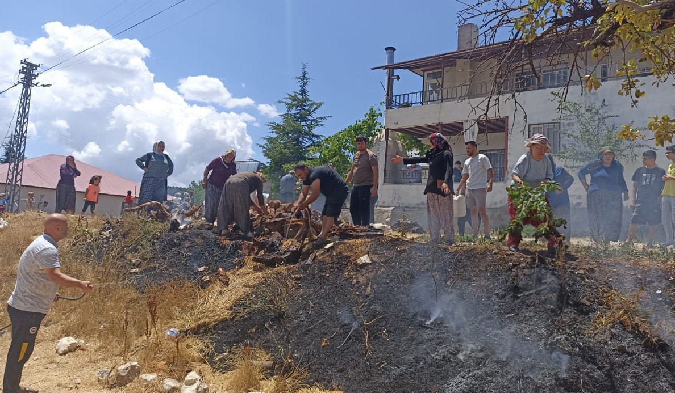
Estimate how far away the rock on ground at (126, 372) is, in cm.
423.4
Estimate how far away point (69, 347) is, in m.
5.09
